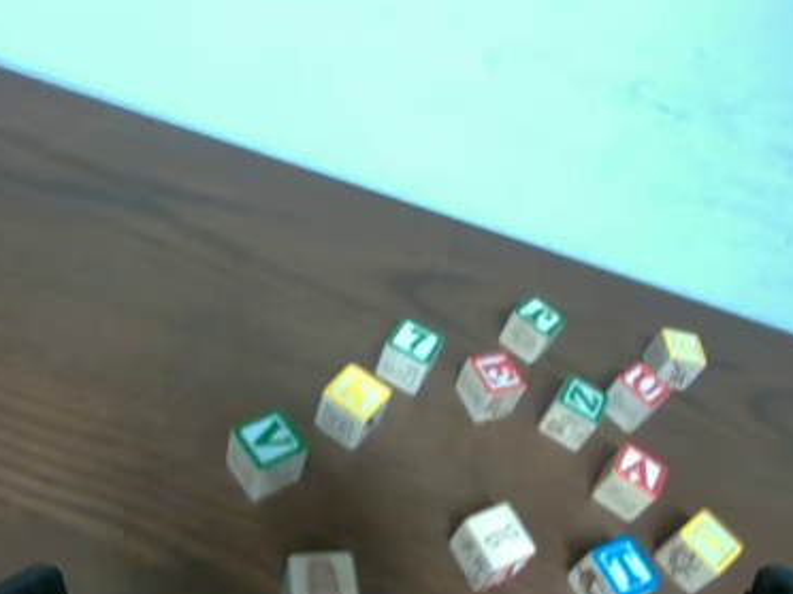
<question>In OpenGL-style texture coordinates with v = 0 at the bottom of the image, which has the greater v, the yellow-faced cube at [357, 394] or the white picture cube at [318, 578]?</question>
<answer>the yellow-faced cube</answer>
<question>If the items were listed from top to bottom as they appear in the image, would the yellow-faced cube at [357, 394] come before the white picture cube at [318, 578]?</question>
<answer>yes</answer>
